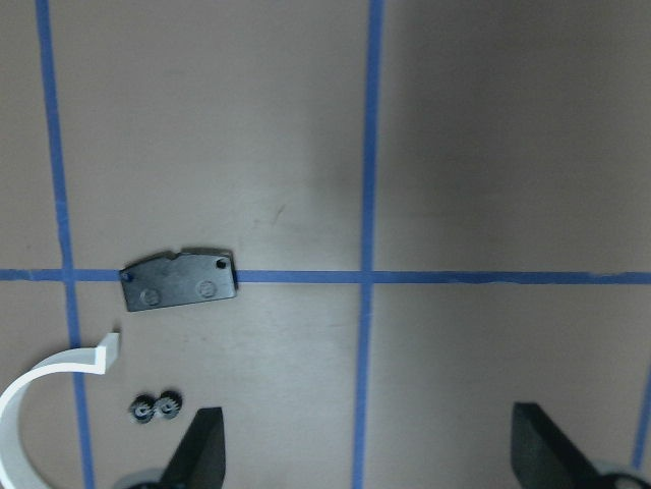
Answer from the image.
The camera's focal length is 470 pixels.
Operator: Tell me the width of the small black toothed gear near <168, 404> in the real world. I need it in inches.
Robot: Approx. 0.9 inches.
